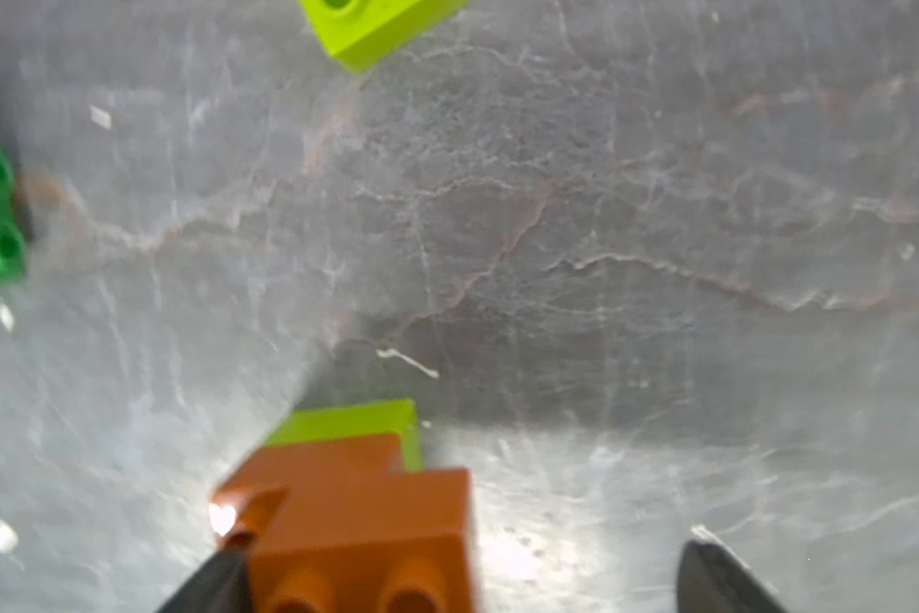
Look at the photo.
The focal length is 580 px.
A laser rangefinder at the camera fires one pulse that strikes both the lime oblong brick located at 373,418 and the orange brick located at 361,576. Does the reflection off the lime oblong brick located at 373,418 come back later?
yes
If a sensor reports each object's distance from the lens in meters, which reading would be lower, the lime oblong brick located at 373,418 or the orange brick located at 361,576?
the orange brick
